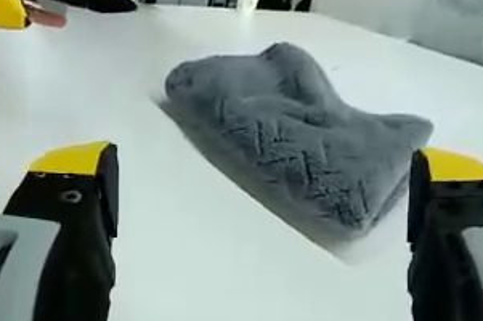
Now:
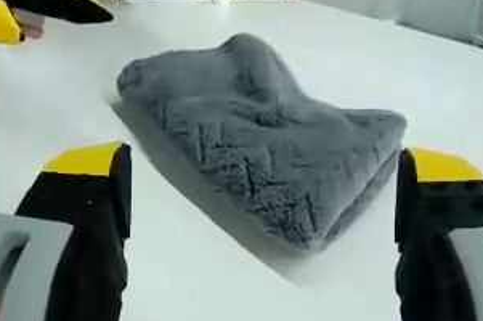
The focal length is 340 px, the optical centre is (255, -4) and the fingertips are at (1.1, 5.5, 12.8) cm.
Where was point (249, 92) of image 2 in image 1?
[295, 95]
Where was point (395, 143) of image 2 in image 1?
[423, 144]
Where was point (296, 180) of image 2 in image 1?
[347, 170]
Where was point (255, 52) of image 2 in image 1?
[298, 59]
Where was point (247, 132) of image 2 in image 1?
[302, 129]
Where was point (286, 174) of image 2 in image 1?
[339, 164]
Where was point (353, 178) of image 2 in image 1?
[394, 171]
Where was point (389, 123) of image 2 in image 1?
[417, 126]
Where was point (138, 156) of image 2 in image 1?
[189, 151]
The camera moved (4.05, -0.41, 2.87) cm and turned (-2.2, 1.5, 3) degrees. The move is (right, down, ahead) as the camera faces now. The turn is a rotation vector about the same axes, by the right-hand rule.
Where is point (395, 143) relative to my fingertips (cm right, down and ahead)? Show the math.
Same point in image 1: (423, 144)
Lens distortion: too large to triangulate
Depth by eye ≈ 24.0 cm
Right of the camera ≈ 11.3 cm
Down from the camera ≈ 11.9 cm
Offset = (right, down, depth) − fingertips = (11.3, 11.9, 24.0) − (1.1, 5.5, 12.8) = (10.2, 6.4, 11.2) cm
Would closing now pinch that exact spot? no
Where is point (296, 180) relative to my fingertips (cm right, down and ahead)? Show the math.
Same point in image 1: (347, 170)
Lens distortion: too large to triangulate
Depth by eye ≈ 18.7 cm
Right of the camera ≈ 2.5 cm
Down from the camera ≈ 11.3 cm
Offset = (right, down, depth) − fingertips = (2.5, 11.3, 18.7) − (1.1, 5.5, 12.8) = (1.4, 5.8, 5.9) cm
Would closing now pinch that exact spot? no
